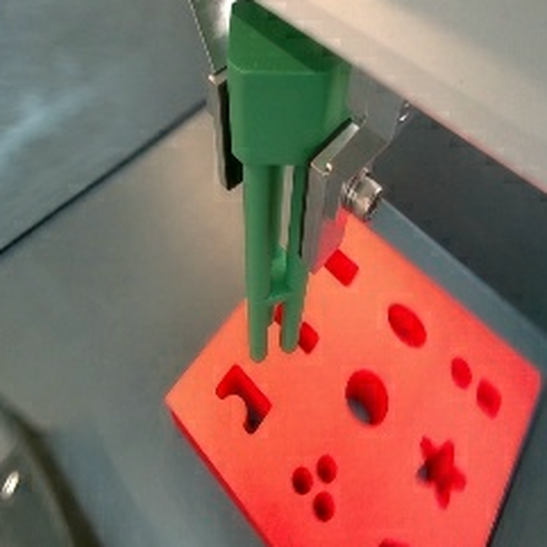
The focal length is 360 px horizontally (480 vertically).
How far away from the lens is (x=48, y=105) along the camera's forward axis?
40.2cm

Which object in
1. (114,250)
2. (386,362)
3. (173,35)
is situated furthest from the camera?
(173,35)

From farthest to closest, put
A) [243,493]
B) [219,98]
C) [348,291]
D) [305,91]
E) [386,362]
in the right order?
[348,291] > [386,362] > [243,493] > [219,98] > [305,91]

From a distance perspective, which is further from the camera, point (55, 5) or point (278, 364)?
point (55, 5)

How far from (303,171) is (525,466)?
1.073 ft

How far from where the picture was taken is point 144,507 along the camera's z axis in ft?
0.95

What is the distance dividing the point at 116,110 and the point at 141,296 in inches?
7.78

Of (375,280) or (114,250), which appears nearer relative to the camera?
(375,280)

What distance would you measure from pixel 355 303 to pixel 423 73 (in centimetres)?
26.9

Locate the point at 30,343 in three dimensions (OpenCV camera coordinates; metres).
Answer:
(-0.243, 0.053, 0.343)

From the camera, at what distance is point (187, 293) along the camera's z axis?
37.9 cm

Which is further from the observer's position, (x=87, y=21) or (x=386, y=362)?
(x=87, y=21)

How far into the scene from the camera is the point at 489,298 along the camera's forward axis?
0.40m

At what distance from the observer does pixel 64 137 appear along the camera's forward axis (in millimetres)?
412

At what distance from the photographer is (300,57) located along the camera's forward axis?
0.10m

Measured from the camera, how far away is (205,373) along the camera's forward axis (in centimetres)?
29.2

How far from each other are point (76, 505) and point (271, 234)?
0.26 metres

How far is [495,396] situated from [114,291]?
372 mm

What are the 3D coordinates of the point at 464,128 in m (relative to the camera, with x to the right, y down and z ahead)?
(0.037, -0.021, 0.069)

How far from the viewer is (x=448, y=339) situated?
1.055 ft

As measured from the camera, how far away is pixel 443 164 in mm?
393

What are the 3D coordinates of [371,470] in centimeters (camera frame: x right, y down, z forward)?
(7.4, 11.2, 26.9)

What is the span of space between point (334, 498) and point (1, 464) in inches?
10.97
